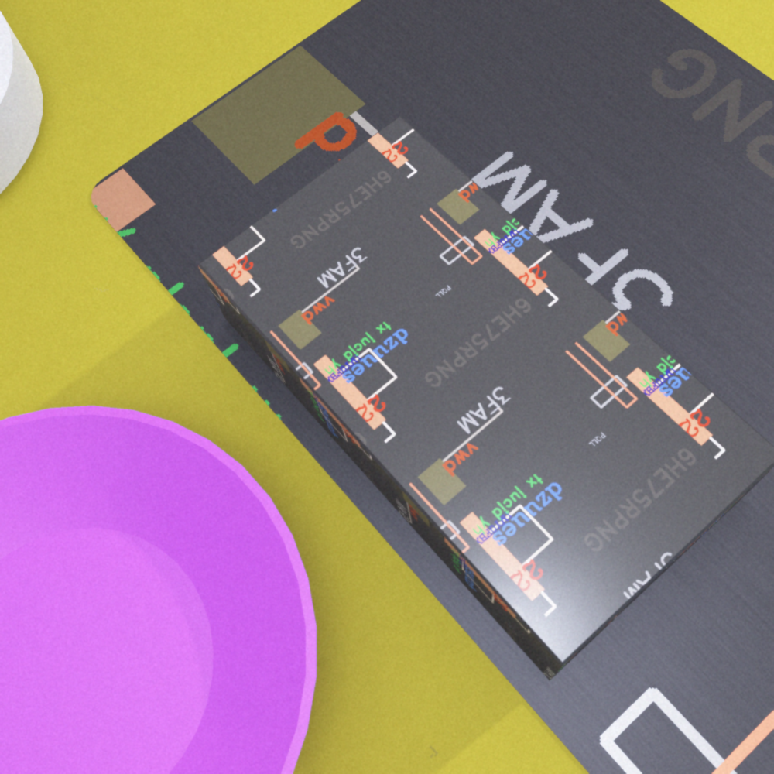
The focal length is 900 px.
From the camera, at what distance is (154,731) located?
0.891 feet

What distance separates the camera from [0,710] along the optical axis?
27.8 centimetres

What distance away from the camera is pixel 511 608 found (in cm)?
24.4

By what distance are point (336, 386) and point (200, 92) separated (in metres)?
0.170

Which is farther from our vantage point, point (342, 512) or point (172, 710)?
point (342, 512)

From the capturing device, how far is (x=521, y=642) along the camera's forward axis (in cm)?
26.7

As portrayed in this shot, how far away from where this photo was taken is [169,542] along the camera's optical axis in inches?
11.53

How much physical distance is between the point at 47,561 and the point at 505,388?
0.159 m

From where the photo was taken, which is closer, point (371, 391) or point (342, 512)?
point (371, 391)

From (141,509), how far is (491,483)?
4.60 inches

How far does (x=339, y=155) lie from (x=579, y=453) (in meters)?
0.164

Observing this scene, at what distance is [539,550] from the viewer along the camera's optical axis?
0.249m

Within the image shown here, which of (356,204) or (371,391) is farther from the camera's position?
(356,204)

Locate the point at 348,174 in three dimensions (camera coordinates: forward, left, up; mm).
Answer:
(304, 13, 71)

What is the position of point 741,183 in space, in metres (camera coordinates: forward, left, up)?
(0.336, -0.132, 0.076)

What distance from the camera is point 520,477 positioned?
0.257 meters

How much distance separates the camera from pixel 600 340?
0.894 ft
